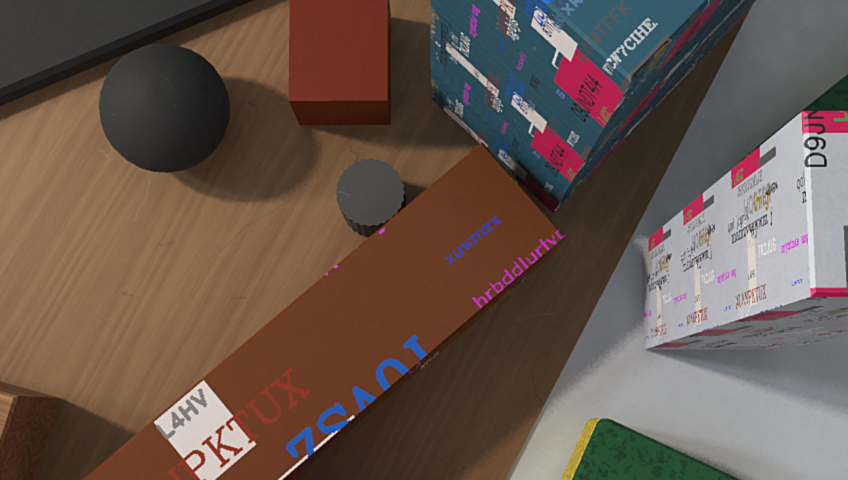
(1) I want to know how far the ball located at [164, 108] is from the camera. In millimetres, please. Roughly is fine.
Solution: approximately 379mm
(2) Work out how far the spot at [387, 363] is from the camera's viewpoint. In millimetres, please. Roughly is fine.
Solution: approximately 370mm
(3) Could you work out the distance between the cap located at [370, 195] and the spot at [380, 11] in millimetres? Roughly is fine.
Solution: approximately 60mm
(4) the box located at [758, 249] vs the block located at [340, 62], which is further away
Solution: the block
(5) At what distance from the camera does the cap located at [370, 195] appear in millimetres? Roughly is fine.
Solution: approximately 390mm
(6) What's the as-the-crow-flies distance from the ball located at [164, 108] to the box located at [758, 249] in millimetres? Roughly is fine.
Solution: approximately 198mm
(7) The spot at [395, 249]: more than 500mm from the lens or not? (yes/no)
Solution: no
